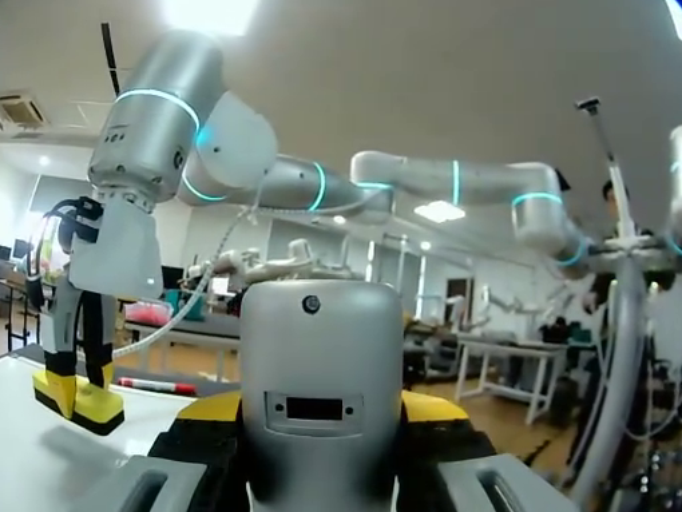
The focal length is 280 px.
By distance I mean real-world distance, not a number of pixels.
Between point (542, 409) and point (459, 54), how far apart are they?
344.0 cm

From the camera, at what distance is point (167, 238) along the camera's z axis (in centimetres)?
418.2

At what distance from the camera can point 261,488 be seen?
2.57 inches

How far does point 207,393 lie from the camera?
1.379ft

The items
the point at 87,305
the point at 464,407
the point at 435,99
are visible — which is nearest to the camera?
the point at 87,305

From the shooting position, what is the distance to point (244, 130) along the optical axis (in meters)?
0.285

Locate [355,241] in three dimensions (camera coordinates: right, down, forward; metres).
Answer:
(0.266, -0.278, 5.354)

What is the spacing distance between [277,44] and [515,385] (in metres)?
4.345

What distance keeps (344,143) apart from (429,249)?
2.929 metres

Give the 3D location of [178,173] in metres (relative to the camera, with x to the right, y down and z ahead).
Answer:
(-0.143, -0.076, 0.216)

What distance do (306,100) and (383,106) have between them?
2.205 ft

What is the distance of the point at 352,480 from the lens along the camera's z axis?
0.063 meters

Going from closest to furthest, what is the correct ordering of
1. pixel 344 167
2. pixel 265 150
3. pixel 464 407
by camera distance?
pixel 265 150 < pixel 464 407 < pixel 344 167

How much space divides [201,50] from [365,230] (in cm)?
499.6

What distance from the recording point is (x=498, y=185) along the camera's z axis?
0.538 m

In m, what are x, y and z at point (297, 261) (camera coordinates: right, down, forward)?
(-0.222, 0.027, 1.441)

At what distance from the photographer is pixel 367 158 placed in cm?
60.8

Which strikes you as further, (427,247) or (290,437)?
(427,247)

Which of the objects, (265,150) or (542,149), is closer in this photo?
(265,150)

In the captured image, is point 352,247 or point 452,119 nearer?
point 452,119

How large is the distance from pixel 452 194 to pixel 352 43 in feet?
5.504

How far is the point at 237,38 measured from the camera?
4.924 ft

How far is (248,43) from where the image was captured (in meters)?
1.566
